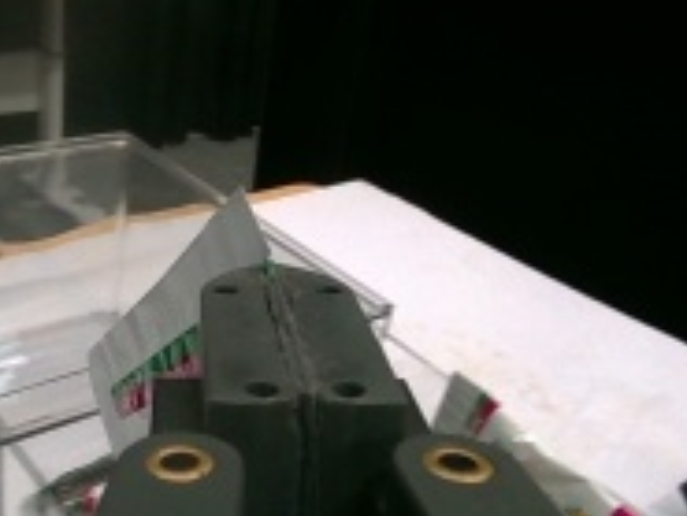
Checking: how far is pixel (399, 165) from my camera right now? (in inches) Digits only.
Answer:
58.5
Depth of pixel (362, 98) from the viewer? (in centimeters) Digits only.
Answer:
146.4
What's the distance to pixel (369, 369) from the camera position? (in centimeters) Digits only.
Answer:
8.8
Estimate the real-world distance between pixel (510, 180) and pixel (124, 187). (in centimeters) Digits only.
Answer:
98.9
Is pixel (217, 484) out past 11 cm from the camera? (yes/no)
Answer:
No
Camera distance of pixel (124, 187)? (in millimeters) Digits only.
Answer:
409
